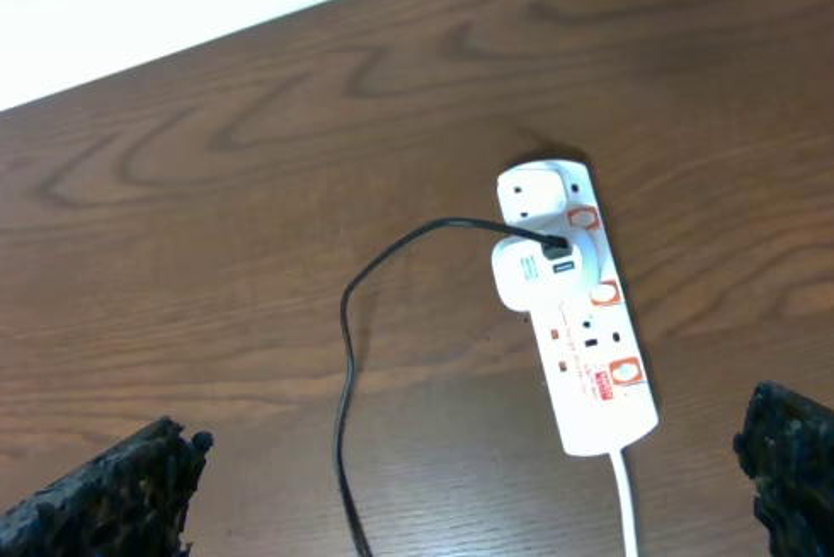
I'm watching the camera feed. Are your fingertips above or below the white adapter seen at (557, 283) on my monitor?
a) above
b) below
b) below
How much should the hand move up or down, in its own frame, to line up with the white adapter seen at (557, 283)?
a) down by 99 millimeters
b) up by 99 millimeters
a) down by 99 millimeters
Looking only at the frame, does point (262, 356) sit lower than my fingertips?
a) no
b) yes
a) no
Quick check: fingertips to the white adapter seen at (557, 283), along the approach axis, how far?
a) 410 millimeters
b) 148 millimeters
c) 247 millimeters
c) 247 millimeters
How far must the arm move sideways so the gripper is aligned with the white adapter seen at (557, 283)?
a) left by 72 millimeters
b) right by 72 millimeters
b) right by 72 millimeters
